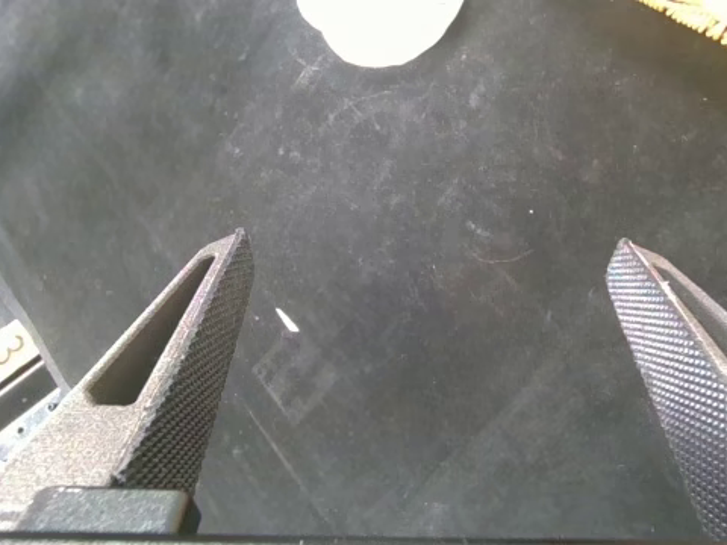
Who's farther from the camera here, the spot at <283, 96> or the spot at <402, 432>? spot at <283, 96>
What is the distance between the camera and the spot at <382, 117>? Answer in millimetres. 307
distance from camera to the spot at <482, 335>? Answer in millimetres. 263
From the camera, how far is the spot at <267, 268>? Answer in millimetres. 336
How far into the scene is the spot at <662, 183>, counting from the camera? Answer in millimetres. 229
How far into the scene is the spot at <152, 23>, counting from the camera? Answer in millimetres. 420
